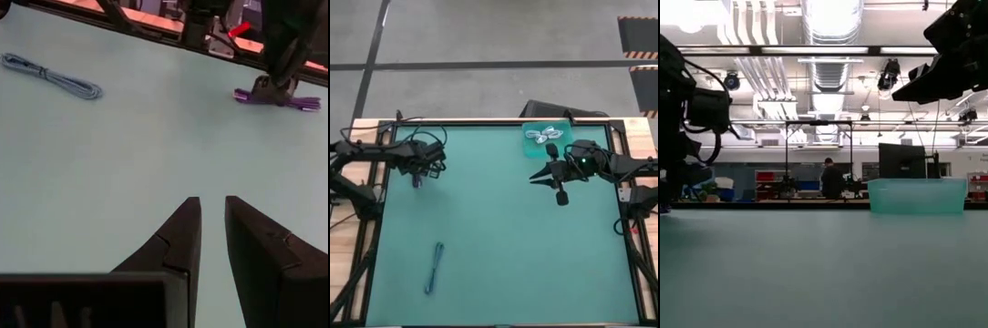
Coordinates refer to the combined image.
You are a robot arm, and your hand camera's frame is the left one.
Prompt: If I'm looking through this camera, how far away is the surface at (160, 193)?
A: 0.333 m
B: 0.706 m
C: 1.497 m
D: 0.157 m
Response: A

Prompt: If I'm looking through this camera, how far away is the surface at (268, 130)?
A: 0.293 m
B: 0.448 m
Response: B

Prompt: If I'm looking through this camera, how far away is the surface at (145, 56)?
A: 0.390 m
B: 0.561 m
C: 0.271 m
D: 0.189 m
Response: B

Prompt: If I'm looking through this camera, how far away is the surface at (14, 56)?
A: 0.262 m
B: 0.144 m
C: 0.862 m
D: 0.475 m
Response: D

